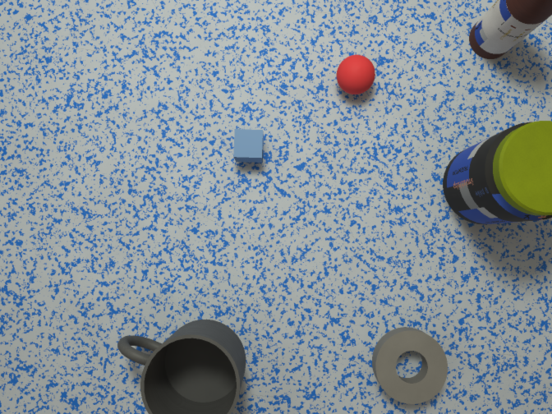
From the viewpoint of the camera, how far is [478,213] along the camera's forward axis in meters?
0.45

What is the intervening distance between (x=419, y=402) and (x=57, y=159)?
44.9 cm

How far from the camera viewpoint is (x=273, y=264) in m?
0.50

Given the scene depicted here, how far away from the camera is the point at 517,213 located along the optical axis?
39.4cm

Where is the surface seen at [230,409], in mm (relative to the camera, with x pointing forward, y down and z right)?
(410, 174, -39)

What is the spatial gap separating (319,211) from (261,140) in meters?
0.10

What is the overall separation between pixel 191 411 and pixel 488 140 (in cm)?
37.2

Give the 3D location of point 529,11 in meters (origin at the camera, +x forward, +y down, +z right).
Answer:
(0.416, -0.171, 0.222)

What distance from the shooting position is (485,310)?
19.54 inches

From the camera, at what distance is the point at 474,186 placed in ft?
1.39

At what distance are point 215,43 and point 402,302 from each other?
342mm

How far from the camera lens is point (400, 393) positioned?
47.2cm

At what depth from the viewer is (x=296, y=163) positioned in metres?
0.51

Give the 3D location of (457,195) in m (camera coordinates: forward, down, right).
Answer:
(0.467, -0.011, 0.178)

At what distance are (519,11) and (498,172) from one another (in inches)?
6.12

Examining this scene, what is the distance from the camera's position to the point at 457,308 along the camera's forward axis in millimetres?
497

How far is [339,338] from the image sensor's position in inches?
19.47

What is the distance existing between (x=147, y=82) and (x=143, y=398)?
31.8 centimetres
